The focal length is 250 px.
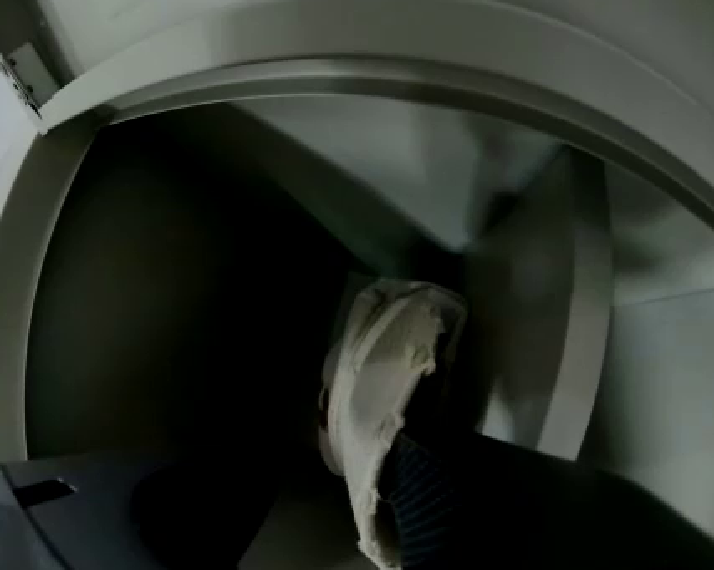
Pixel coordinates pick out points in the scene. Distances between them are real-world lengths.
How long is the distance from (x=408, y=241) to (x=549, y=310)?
0.16 meters

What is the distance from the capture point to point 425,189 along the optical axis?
0.15 metres

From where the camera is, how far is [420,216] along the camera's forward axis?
0.599 ft

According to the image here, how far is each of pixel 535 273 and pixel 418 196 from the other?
3.28 inches

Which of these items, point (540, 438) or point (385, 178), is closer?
point (540, 438)

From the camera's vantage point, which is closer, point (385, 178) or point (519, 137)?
point (519, 137)

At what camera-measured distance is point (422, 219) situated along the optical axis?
188 mm

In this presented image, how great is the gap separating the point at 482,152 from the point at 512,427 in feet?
0.39

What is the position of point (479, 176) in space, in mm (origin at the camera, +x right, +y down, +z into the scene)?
(64, -56, 121)

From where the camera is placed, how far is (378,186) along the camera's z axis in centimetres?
15.7

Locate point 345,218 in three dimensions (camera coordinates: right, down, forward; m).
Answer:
(-0.010, -0.059, 0.219)

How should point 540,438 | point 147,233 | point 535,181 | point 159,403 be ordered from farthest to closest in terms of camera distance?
point 159,403, point 147,233, point 535,181, point 540,438

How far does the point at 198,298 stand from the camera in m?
0.20

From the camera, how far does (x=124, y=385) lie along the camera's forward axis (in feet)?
0.40

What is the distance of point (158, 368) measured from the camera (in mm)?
155

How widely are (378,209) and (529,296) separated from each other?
0.12m

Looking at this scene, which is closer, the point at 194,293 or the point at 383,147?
the point at 383,147

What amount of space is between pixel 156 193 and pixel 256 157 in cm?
7.3

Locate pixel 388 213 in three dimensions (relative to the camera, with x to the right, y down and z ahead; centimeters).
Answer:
(2.5, -5.5, 19.0)

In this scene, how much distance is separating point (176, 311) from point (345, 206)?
0.16 meters

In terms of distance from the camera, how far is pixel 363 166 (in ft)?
0.45

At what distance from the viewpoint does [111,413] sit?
0.11 metres

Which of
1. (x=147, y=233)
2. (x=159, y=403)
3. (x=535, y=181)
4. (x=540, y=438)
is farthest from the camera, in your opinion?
(x=159, y=403)
